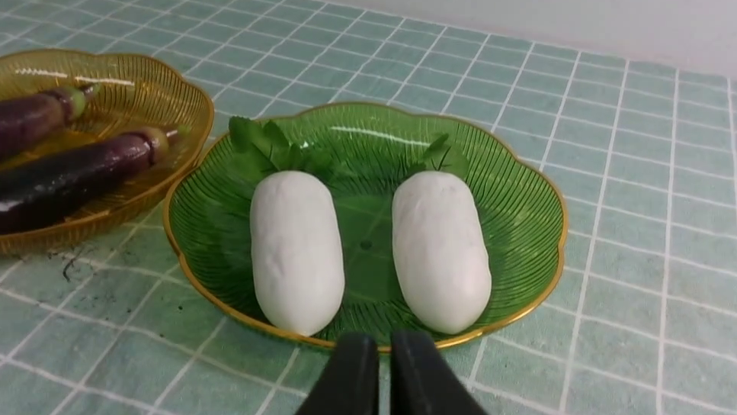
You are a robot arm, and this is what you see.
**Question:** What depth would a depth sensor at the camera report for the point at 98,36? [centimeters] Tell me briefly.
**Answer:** 70 centimeters from the camera.

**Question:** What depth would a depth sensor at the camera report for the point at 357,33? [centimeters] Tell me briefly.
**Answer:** 74 centimeters from the camera.

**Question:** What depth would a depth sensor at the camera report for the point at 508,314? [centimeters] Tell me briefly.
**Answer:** 38 centimeters from the camera.

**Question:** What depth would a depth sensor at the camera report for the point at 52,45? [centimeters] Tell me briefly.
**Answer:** 69 centimeters from the camera.

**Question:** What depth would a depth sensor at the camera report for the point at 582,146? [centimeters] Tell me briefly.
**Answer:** 58 centimeters from the camera.

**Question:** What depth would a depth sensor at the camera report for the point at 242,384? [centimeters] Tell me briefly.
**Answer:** 38 centimeters from the camera.

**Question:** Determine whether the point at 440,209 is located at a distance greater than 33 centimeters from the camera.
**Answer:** yes

